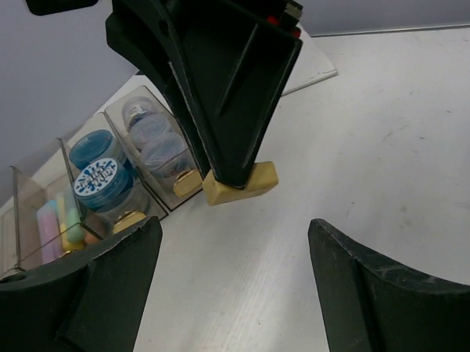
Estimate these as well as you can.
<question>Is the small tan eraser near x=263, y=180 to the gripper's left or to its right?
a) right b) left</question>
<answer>a</answer>
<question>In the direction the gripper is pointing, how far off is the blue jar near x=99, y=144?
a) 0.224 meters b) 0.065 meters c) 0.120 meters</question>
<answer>a</answer>
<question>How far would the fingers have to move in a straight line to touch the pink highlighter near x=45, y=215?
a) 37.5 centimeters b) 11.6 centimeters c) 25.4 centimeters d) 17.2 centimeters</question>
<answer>a</answer>
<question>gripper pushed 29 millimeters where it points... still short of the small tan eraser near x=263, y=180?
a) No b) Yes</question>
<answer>a</answer>
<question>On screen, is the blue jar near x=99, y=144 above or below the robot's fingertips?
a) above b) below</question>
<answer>a</answer>
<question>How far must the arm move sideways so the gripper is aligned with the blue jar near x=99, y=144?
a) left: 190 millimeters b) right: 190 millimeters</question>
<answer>a</answer>
